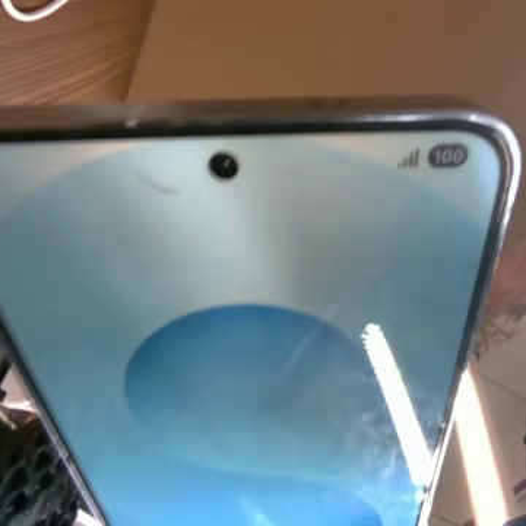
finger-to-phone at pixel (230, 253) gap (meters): 0.049
